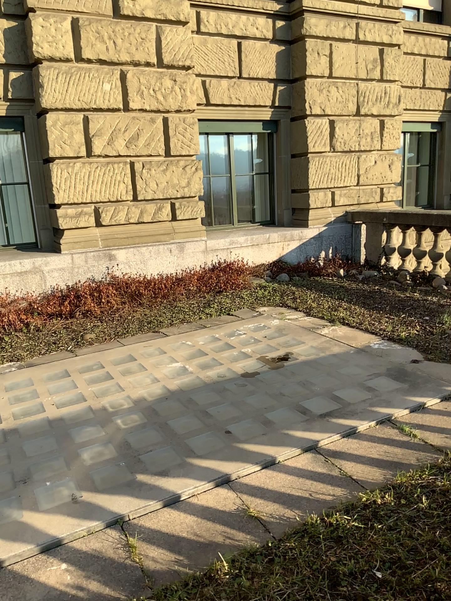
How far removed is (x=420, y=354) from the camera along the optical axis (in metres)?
3.51

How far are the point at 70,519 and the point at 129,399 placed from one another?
3.61 feet

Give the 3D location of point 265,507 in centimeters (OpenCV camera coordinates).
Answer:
(17, 89, 207)

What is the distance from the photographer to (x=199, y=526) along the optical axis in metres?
1.99

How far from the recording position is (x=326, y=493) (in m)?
2.13

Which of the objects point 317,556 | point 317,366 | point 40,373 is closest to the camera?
point 317,556

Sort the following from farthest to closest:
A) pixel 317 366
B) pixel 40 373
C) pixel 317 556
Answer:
pixel 40 373 > pixel 317 366 > pixel 317 556

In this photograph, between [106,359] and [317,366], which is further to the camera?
[106,359]

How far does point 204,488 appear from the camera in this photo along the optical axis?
2.19m

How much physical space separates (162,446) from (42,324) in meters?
2.67

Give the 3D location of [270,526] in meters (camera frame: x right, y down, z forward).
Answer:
(0.18, 0.92, 1.97)

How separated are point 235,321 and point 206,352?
776 millimetres

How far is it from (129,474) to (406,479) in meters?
1.24

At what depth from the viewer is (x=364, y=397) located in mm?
2926

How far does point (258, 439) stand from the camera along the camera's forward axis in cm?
256

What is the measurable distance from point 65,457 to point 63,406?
2.12ft

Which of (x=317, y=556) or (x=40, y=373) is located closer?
(x=317, y=556)

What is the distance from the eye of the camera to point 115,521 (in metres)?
2.02

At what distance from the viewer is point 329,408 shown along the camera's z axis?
111 inches

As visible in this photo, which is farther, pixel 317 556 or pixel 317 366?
pixel 317 366

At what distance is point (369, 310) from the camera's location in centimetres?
460

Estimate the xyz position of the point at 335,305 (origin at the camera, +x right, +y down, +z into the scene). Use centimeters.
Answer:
(107, 11, 479)

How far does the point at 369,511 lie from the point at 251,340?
210cm
